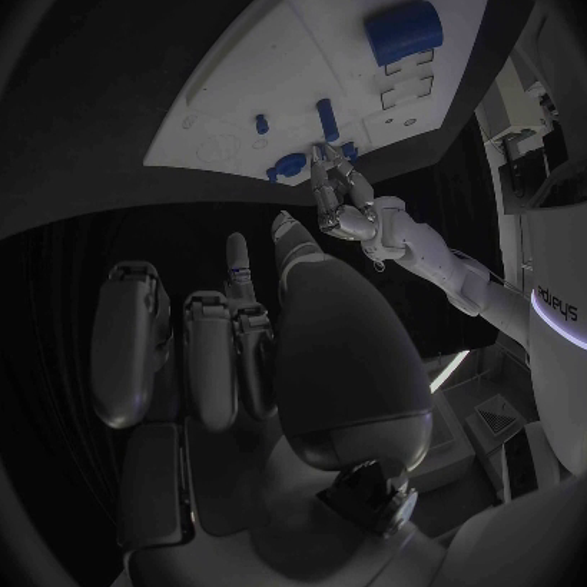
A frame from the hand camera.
**Question:** Estimate depth: the point at (361, 138). Use cm. Digits only.
**Answer:** 28.9

**Question:** what depth is the point at (420, 115) at
Use cm. Digits only.
**Answer:** 22.7

**Question:** Find the depth of the point at (318, 133). Use cm. Digits only.
**Answer:** 25.7

**Question:** how far between the point at (428, 143) and the point at (206, 113)
Use cm. Digits only.
**Answer:** 52.2

**Question:** Give me the depth of the point at (206, 113). Use cm. Digits only.
**Answer:** 13.4

